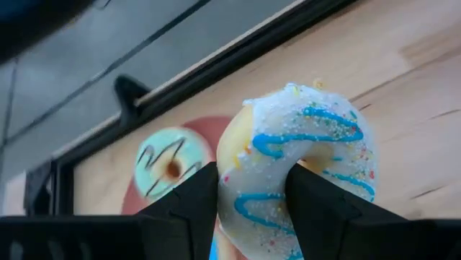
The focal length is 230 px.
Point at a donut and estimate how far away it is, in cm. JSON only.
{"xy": [300, 123], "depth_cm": 8.8}
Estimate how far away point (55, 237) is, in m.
0.035
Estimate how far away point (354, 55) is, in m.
0.220
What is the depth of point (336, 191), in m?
0.073
